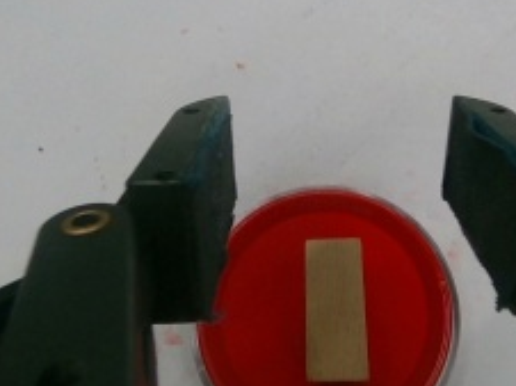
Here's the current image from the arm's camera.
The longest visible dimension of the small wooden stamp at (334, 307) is 3.5 centimeters.
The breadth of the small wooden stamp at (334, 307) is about 1.4 centimeters.
